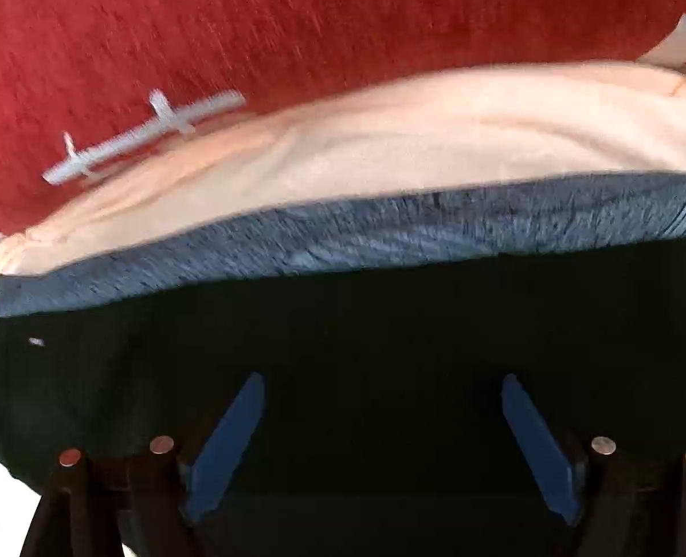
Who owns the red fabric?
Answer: Can't tell from the photo.
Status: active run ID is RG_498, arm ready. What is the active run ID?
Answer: RG_498
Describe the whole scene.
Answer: Several layers of fabric lie next to each other: red with a pale grey marking at the top, then peach, a strip of greyish blue, and a large black area. Two dark gripper fingers with blue pads reach in from the bottom of the view.
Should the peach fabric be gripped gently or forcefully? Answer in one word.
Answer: Gently
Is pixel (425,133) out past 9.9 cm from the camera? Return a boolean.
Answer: True
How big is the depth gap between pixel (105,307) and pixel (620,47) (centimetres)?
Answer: 7.6 cm.
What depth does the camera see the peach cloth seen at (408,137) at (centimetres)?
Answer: 16.8 cm.
